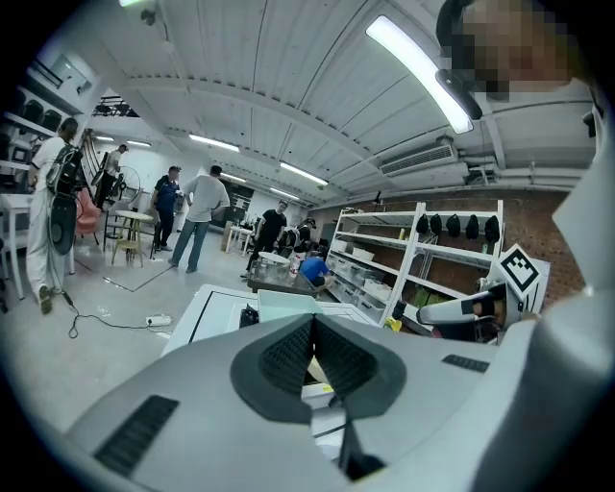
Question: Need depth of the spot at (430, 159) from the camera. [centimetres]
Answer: 150.8

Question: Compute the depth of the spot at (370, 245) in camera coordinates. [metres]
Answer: 3.192

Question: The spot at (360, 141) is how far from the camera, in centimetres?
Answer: 211.4

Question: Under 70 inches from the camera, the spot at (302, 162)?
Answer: no

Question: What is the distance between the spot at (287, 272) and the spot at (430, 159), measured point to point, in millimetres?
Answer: 2442

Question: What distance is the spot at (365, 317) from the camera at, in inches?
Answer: 28.8

